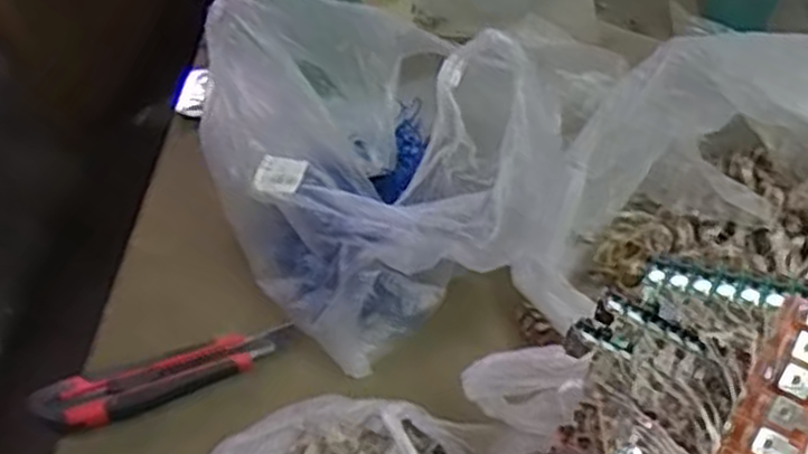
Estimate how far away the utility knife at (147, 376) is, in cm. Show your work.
Edge pixels: (28, 407), (296, 333)
True span across the view ~ 19.4 cm
Span in the image = sqrt((296 - 28)**2 + (407 - 333)**2) = 278 px
Focal length ~ 860 px
Distance = focal length * true span / span in the image = 860 * 19.4 / 278 = 60.0 cm
